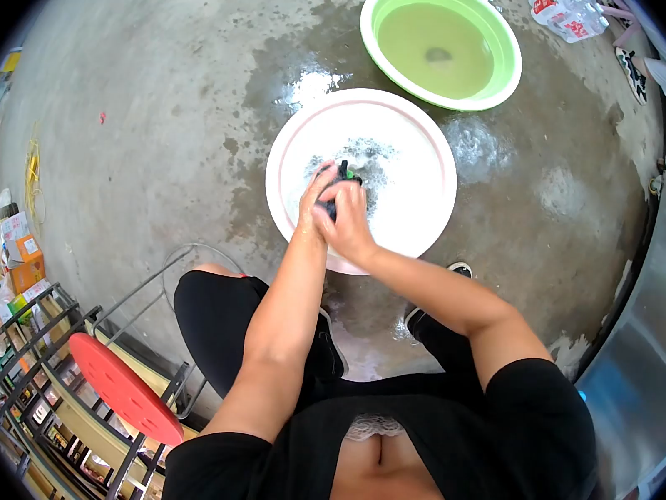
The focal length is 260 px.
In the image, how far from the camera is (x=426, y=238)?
1.556 ft

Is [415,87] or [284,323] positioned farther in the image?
[415,87]

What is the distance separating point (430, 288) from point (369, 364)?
536 mm

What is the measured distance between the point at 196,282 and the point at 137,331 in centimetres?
82.2

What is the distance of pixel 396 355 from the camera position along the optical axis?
2.443 feet

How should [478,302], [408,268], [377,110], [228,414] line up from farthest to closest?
[377,110]
[408,268]
[478,302]
[228,414]

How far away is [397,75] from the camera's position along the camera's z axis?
1.224ft

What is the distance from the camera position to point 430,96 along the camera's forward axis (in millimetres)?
385

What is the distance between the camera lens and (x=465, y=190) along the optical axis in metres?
0.55

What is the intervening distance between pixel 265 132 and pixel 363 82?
253 mm

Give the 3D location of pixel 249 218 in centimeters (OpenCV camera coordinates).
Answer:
(-21.2, -8.1, 62.4)

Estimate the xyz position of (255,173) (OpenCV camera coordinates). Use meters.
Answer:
(-0.187, -0.185, 0.577)

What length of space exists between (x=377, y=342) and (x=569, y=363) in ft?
3.45

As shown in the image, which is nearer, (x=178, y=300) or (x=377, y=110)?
(x=178, y=300)

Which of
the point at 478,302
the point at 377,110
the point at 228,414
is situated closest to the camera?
the point at 228,414

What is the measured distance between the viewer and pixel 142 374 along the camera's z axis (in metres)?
0.72

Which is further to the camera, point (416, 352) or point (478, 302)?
point (416, 352)

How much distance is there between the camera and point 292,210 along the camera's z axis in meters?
0.51

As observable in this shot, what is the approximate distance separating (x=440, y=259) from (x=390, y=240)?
197mm

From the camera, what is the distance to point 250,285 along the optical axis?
0.40m

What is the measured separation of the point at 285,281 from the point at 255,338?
94mm

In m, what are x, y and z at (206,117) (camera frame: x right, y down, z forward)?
(-0.332, -0.347, 0.543)

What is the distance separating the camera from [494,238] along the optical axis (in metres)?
0.58
